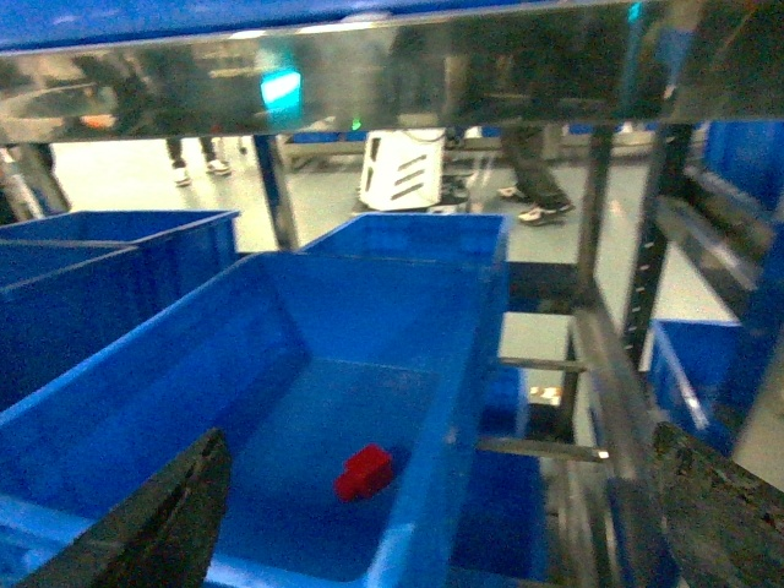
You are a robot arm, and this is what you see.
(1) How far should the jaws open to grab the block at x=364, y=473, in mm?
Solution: 43 mm
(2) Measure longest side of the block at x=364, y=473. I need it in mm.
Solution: 64 mm
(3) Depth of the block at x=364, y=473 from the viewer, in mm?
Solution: 469 mm
